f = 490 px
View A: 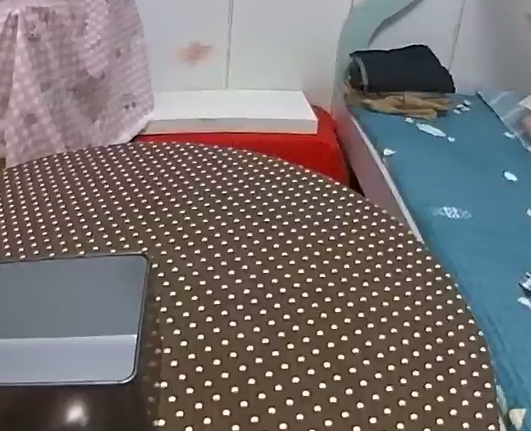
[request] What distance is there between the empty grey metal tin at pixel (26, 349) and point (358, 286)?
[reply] approx. 24.1 cm
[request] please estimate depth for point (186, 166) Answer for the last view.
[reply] approx. 51.2 cm
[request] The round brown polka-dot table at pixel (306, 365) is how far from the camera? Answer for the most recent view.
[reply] approx. 29.5 cm
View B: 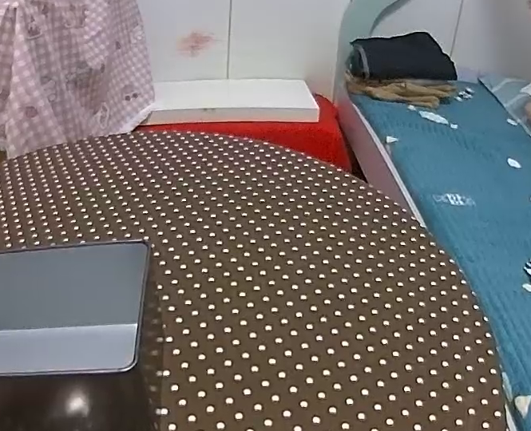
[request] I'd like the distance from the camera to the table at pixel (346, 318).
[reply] approx. 32.0 cm
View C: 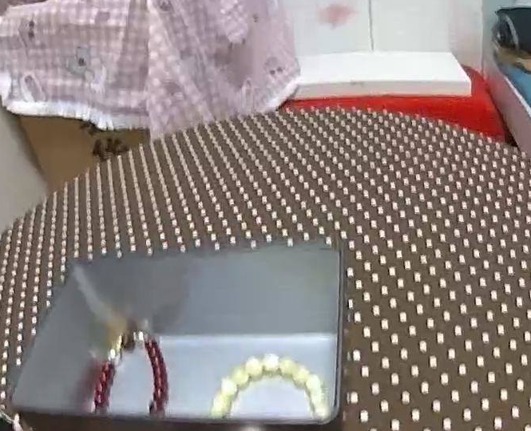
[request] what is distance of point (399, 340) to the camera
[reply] approx. 25.9 cm
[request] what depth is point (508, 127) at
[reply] approx. 134.9 cm
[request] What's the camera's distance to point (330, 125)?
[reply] approx. 47.7 cm
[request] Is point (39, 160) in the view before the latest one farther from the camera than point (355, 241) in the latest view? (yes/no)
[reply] yes
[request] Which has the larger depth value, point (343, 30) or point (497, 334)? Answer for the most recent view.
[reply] point (343, 30)
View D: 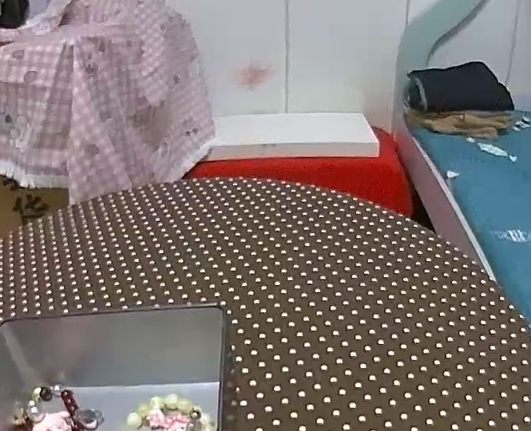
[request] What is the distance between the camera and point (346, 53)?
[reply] approx. 164.6 cm
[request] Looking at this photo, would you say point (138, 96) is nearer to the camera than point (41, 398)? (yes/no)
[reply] no
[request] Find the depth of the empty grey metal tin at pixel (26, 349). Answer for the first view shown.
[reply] approx. 29.0 cm
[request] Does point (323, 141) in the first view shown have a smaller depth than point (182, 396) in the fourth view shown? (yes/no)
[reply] no
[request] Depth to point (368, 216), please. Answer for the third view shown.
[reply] approx. 35.7 cm
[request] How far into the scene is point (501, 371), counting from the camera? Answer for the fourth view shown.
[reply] approx. 30.2 cm
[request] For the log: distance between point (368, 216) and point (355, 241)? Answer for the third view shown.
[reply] approx. 3.2 cm
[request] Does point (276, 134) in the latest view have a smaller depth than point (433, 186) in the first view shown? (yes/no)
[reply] no
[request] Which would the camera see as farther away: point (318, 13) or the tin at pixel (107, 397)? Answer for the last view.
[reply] point (318, 13)
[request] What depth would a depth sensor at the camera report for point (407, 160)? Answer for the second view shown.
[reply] approx. 118.1 cm
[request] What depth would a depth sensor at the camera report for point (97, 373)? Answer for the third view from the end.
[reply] approx. 19.3 cm
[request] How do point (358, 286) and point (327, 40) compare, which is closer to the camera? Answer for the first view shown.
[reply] point (358, 286)
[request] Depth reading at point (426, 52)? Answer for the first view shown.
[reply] approx. 152.5 cm
